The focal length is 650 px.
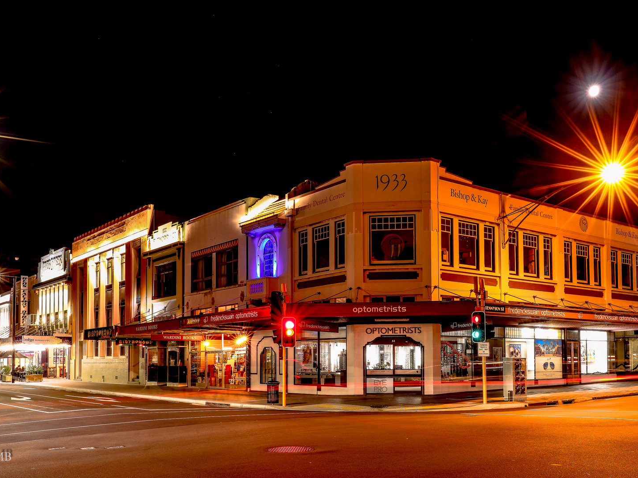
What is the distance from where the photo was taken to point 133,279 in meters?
43.1

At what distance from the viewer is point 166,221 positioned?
139ft

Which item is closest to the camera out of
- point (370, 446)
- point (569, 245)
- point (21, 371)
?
point (370, 446)

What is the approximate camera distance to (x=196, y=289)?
36.4 meters

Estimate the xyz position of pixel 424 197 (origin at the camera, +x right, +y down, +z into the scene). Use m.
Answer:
(4.27, -1.68, 26.40)

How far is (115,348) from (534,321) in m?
28.3

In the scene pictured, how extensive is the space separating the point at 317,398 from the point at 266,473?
53.7 ft

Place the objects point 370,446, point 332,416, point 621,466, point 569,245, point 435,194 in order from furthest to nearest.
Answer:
point 569,245
point 435,194
point 332,416
point 370,446
point 621,466

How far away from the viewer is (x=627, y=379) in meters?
33.8

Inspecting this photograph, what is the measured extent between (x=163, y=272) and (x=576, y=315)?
24.0 meters

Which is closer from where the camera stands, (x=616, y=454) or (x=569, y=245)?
(x=616, y=454)

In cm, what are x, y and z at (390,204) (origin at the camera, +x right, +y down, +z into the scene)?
(293, -143, 2669)

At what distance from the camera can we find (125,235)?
4451 cm

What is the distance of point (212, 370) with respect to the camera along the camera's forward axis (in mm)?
34684

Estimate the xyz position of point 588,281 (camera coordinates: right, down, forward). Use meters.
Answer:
(13.54, 2.15, 32.61)

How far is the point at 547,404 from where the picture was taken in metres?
22.0

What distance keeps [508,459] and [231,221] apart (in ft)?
82.6

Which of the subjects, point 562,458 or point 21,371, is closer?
point 562,458

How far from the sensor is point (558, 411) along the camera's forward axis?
60.7ft

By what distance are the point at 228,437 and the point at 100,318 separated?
119 feet

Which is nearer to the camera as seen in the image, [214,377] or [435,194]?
[435,194]

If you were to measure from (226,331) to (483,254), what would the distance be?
12.9m

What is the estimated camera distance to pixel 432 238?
26.1 m
